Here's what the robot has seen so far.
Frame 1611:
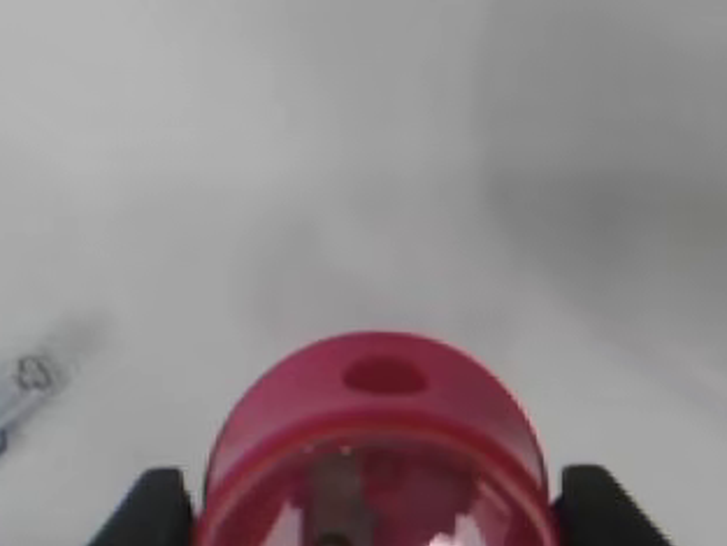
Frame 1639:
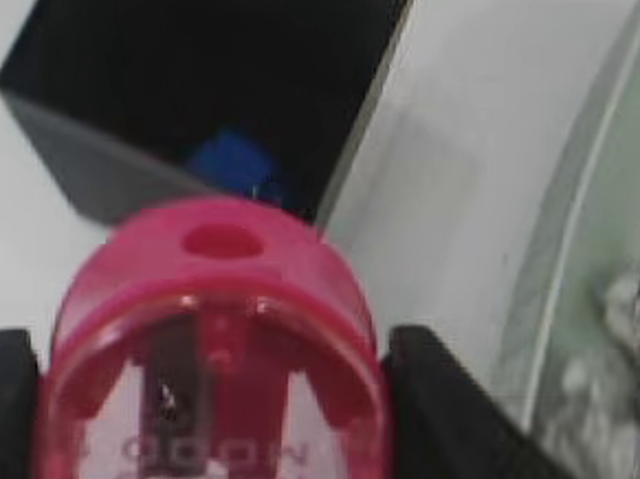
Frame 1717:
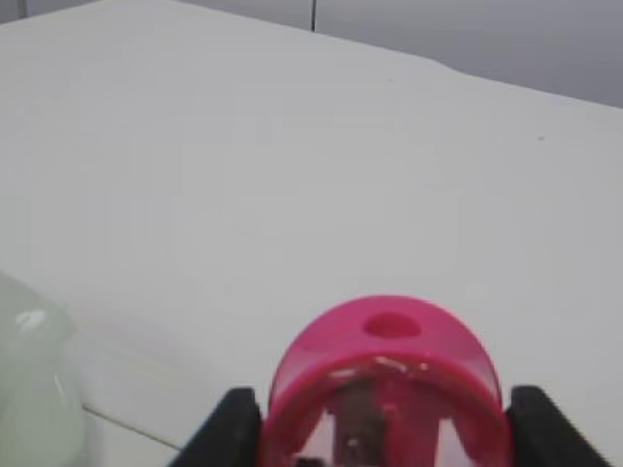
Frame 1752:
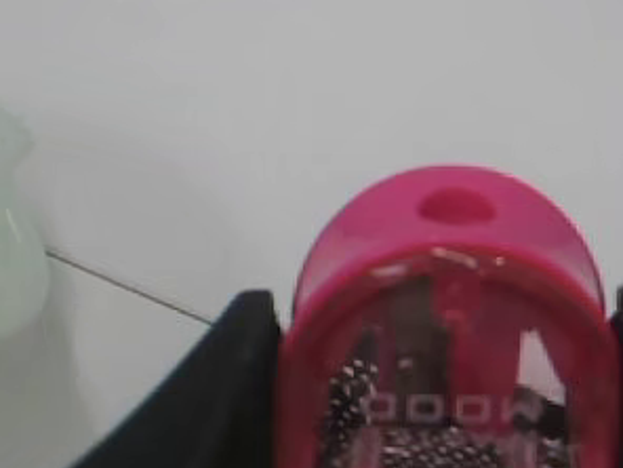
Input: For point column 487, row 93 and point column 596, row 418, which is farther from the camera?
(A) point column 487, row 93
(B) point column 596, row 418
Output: (A)
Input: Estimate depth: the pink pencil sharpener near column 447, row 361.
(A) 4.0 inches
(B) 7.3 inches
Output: (A)
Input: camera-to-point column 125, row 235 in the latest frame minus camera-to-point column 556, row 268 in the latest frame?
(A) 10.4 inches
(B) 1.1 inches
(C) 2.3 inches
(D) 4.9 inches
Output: (A)
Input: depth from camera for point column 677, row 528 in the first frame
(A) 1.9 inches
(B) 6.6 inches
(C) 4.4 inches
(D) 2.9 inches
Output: (B)
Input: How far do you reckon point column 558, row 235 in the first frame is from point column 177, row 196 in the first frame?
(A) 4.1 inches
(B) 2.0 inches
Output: (B)
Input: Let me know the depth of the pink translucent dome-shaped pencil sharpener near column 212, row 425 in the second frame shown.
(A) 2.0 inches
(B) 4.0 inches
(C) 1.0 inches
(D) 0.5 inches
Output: (B)
